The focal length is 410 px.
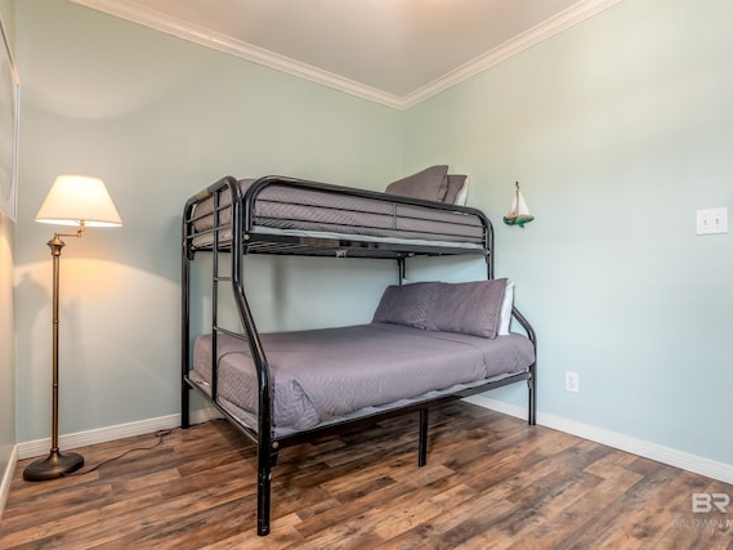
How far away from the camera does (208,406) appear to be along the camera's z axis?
2.57 meters

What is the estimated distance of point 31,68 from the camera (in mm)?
2073

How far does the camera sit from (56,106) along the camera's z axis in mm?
2130

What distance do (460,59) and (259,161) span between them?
1.58 meters

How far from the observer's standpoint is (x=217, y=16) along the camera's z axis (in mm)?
2391

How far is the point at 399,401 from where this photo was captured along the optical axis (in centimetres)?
183

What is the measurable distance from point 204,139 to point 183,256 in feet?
2.52

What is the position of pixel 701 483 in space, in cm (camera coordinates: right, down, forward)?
(149, 93, 182)

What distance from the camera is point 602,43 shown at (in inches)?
89.2

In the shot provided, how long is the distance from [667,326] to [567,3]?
6.00 feet

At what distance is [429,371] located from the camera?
1.89 m

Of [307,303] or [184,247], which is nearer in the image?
[184,247]

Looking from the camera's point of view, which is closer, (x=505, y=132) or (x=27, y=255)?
(x=27, y=255)

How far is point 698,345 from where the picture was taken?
1.92 meters

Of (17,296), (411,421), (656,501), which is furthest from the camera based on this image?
(411,421)

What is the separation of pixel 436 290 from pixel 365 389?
1.37 metres

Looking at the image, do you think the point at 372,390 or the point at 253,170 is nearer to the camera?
the point at 372,390

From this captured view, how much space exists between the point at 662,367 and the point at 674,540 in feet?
2.79

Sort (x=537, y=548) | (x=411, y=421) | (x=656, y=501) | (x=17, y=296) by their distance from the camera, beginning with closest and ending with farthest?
(x=537, y=548) < (x=656, y=501) < (x=17, y=296) < (x=411, y=421)

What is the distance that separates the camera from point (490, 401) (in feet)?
9.32

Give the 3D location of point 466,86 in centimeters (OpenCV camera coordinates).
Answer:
(74, -139, 303)

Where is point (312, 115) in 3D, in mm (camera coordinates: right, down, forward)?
(-410, -1205, 3087)

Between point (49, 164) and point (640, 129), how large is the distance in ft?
10.0
